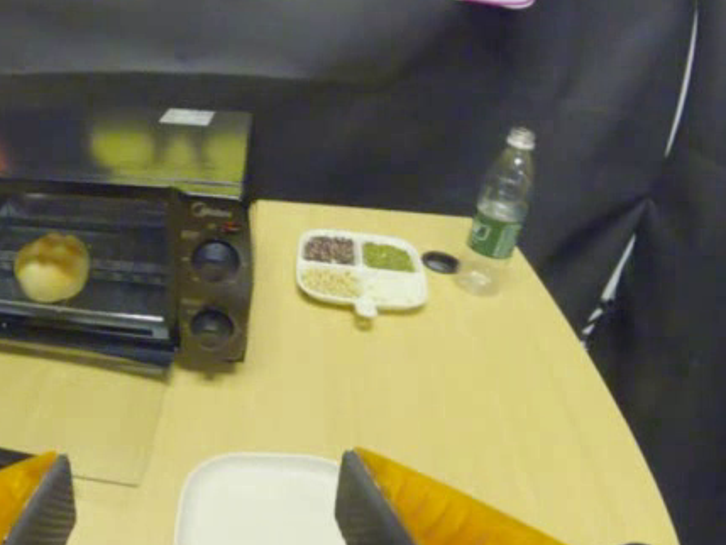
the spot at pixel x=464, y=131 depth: 0.90 metres.
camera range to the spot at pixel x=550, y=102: 0.89 metres.
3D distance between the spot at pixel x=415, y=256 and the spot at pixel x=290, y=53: 0.41 metres.
